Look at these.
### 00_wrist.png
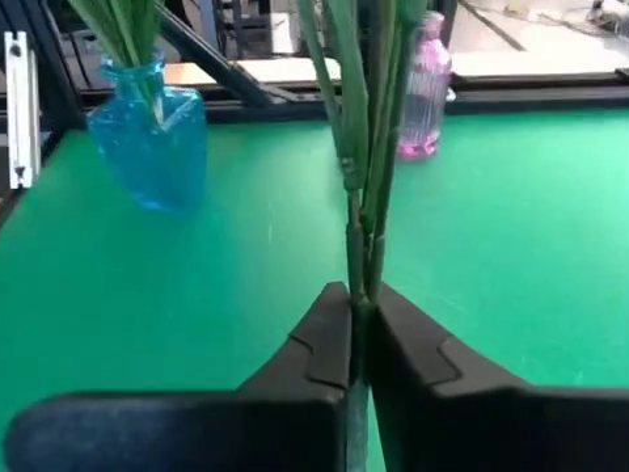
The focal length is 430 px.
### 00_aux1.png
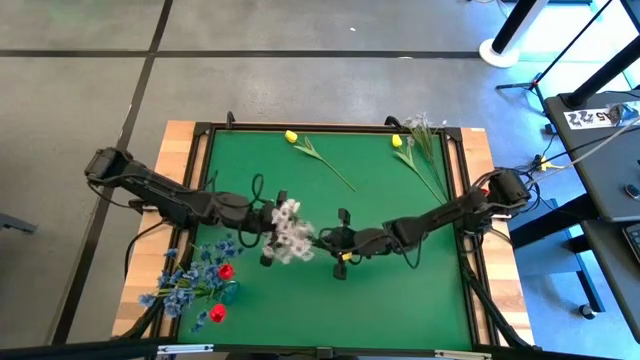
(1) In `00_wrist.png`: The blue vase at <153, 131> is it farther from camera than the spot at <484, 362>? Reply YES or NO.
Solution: YES
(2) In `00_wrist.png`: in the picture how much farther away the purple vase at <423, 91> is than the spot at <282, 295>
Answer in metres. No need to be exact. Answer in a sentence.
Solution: My estimate is 0.07 m.
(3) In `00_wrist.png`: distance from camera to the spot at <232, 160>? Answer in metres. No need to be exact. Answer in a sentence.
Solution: I'd estimate 0.43 m.
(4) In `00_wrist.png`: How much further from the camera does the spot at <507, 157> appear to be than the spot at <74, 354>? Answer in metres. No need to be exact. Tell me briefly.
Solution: Around 0.17 m deeper.
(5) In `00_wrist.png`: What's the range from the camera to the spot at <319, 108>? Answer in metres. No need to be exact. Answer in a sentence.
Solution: Its depth is about 0.48 m.
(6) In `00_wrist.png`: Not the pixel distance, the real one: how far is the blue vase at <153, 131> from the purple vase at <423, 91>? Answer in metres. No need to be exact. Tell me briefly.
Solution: approx 0.23 m
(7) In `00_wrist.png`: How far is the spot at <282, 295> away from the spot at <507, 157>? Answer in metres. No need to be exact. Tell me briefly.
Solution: Roughly 0.28 m in a straight line.
